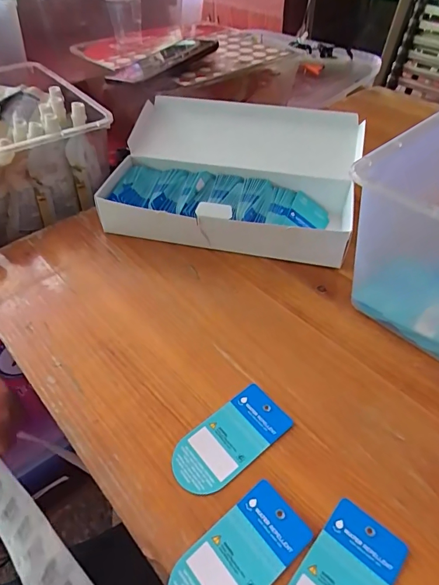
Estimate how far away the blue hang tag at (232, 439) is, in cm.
30.5
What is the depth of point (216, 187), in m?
0.43
